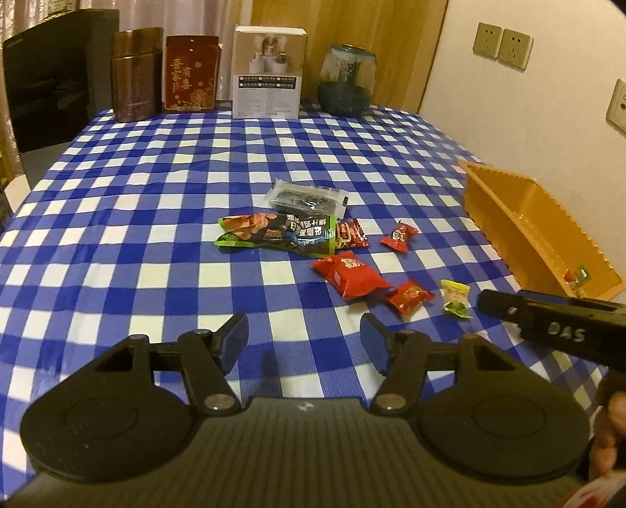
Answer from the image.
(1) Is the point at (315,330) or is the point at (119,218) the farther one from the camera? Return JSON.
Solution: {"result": "point at (119,218)"}
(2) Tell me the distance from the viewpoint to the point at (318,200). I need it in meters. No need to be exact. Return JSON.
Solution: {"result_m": 0.31}
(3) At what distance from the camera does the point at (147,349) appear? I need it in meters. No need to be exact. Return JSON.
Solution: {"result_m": 0.08}
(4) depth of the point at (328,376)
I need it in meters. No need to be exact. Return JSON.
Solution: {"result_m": 0.19}
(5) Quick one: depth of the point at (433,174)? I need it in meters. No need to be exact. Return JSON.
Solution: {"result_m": 0.46}
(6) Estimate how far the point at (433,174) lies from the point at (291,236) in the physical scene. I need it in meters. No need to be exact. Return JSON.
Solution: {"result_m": 0.32}
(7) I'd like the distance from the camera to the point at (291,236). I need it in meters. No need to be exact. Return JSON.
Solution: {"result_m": 0.27}
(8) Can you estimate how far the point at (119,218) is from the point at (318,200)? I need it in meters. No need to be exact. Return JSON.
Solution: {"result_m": 0.22}
